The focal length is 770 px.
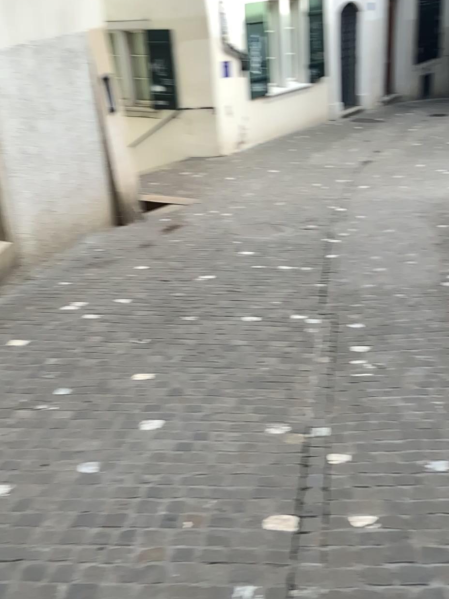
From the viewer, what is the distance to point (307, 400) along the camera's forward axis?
388 cm

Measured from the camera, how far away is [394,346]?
4.57 m

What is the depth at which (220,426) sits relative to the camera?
3.65 metres

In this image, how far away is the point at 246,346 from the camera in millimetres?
4727

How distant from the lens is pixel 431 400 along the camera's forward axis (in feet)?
12.3

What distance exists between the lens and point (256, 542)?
2676 mm

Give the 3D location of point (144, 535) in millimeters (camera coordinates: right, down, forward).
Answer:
(-286, 842, 2747)

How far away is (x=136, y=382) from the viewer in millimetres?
4206

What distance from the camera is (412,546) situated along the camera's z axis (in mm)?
2575

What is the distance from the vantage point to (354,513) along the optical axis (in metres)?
2.82
